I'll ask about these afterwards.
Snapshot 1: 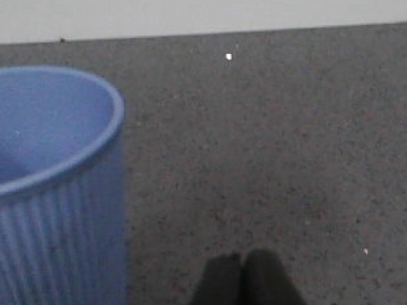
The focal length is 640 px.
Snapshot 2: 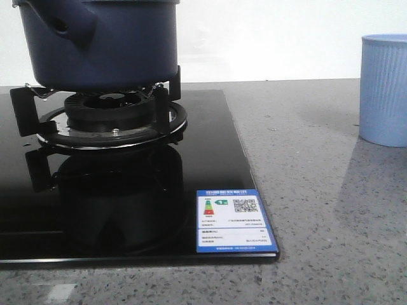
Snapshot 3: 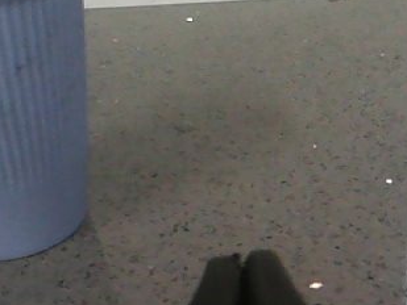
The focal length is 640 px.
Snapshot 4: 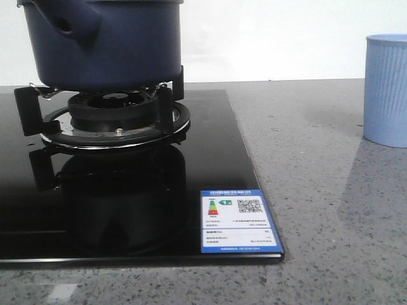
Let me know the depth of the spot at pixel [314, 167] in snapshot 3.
Approx. 11.8 in.
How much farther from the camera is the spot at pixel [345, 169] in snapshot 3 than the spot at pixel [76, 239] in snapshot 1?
3.9 in.
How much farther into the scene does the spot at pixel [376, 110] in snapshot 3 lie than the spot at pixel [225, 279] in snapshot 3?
Approx. 9.8 in.
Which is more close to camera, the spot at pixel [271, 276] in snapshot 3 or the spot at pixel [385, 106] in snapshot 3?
The spot at pixel [271, 276] in snapshot 3.
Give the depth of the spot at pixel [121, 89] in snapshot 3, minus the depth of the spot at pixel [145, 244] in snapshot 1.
3.4 in.
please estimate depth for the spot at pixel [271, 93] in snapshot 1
Approx. 17.2 in.
